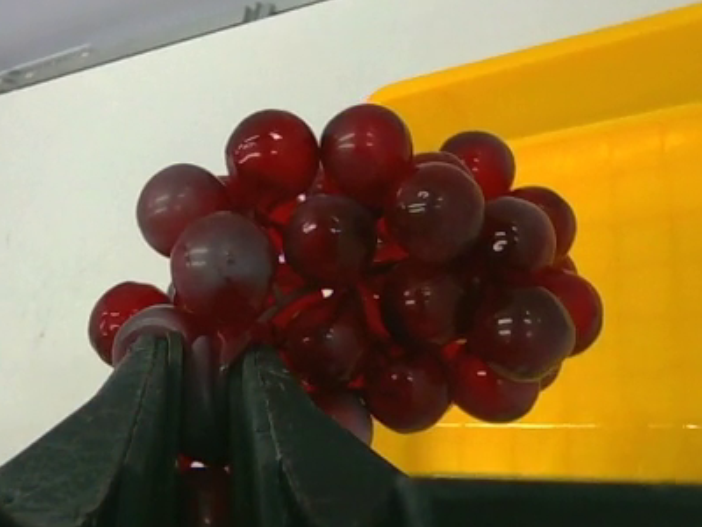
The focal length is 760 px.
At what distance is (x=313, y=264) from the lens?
162mm

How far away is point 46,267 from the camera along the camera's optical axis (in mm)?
638

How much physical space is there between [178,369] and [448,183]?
73 mm

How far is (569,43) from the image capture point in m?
0.419

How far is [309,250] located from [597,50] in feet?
0.991

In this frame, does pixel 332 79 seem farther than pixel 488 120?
Yes

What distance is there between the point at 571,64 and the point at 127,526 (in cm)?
39.7

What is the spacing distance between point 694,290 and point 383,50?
0.275 metres

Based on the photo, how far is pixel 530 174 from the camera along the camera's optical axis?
0.458m

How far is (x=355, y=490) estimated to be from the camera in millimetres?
76

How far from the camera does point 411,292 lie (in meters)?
0.170

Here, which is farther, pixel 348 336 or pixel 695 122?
pixel 695 122

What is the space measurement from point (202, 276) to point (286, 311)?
26mm

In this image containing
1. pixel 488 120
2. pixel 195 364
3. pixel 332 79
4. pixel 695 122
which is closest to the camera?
pixel 195 364

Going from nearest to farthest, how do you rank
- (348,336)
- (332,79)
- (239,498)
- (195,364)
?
(239,498) < (195,364) < (348,336) < (332,79)

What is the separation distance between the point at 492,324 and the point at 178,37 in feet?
2.084

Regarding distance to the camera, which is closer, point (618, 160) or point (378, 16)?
point (618, 160)

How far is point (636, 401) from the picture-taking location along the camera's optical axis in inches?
14.96

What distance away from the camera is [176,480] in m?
0.121

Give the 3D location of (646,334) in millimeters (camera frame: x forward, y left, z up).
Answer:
(391, -138, -34)

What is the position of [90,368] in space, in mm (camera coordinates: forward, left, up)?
(559, 199, -80)

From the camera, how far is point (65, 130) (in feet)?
2.359

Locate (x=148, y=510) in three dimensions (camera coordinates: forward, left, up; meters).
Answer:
(0.086, 0.024, -0.029)
